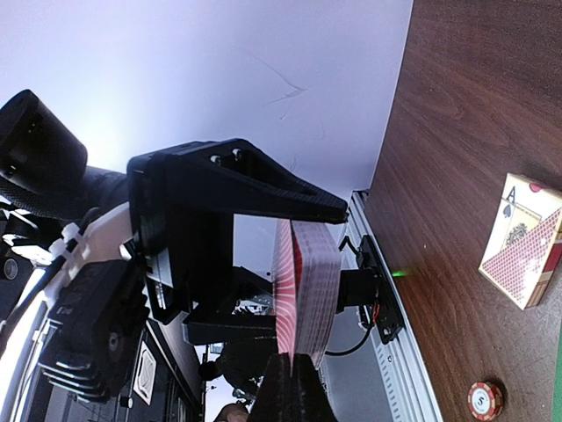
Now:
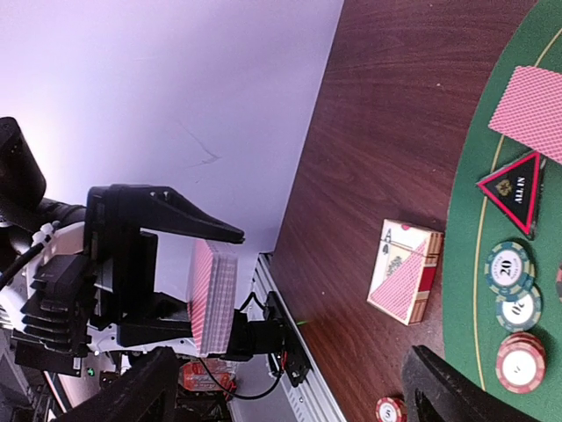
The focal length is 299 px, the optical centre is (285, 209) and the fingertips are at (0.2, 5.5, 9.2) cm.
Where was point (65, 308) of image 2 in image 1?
[86, 364]
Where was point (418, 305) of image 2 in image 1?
[539, 288]
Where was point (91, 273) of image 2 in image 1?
[133, 287]
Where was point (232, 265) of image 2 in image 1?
[331, 270]
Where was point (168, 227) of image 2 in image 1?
[237, 207]
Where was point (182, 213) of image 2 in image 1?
[256, 184]
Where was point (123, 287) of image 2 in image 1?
[189, 275]
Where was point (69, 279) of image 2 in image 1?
[93, 315]
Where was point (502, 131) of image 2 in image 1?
out of view
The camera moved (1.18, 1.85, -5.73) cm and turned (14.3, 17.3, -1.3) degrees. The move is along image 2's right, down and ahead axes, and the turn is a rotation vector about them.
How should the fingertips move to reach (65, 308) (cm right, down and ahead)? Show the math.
Same point in image 1: (86, 364)
Lens distortion: too large to triangulate
Depth by eye ~ 9.3 cm
Right of the camera ~ -8.9 cm
Down from the camera ~ 4.0 cm
From the fingertips = (right, down, depth) - fingertips = (-8.9, 4.0, 9.3) - (0.2, 5.5, 9.2) = (-9.1, -1.5, 0.1) cm
Between the fingers? no
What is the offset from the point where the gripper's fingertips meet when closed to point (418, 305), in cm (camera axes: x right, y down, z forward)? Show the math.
Same point in image 1: (539, 288)
Lens distortion: too large to triangulate
Depth by eye ~ 24.8 cm
Right of the camera ~ 12.3 cm
Down from the camera ~ 8.9 cm
From the fingertips = (right, down, depth) - fingertips = (12.3, 8.9, 24.8) - (0.2, 5.5, 9.2) = (12.1, 3.4, 15.6) cm
Between the fingers? no
